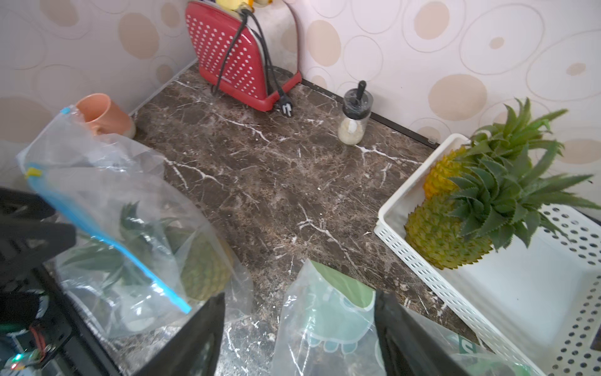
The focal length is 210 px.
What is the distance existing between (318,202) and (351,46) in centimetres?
36.0

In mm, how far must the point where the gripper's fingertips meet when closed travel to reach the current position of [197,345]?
43

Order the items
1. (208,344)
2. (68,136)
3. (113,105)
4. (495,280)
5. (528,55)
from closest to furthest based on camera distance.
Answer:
1. (208,344)
2. (528,55)
3. (495,280)
4. (68,136)
5. (113,105)

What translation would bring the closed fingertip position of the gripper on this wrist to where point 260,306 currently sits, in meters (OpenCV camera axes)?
(-0.072, 0.157, 0.297)

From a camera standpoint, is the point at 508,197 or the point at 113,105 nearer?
the point at 508,197

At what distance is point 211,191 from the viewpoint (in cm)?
49.5

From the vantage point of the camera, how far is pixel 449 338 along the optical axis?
13.73 inches

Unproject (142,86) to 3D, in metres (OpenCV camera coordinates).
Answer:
(-0.493, -0.293, 0.659)

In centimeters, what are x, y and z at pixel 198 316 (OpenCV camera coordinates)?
(-3.7, 4.4, 7.7)

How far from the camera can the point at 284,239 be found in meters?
0.442

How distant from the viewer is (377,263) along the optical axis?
0.414m

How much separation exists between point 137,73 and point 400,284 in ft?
2.851

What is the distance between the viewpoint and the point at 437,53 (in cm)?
41.7

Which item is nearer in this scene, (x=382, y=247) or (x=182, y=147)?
(x=382, y=247)

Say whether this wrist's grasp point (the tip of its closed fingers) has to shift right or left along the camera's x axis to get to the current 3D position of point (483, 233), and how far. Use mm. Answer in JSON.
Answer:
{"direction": "right", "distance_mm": 207}

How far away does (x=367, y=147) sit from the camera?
52.6cm

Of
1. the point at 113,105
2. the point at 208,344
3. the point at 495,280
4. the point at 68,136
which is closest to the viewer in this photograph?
the point at 208,344

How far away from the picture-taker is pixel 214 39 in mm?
496

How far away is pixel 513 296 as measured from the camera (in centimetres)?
37.7

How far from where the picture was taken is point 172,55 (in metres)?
0.690

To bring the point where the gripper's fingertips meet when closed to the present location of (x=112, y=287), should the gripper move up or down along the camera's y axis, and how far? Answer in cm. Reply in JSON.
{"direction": "down", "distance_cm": 4.0}

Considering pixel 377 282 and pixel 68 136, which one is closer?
pixel 377 282

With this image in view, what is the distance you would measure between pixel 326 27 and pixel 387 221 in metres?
0.448

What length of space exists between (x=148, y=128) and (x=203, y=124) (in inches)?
6.07

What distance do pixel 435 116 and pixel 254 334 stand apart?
0.590 meters

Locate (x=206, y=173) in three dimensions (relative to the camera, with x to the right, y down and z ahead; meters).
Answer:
(-0.228, -0.032, 0.516)

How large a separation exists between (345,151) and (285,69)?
26.2 cm
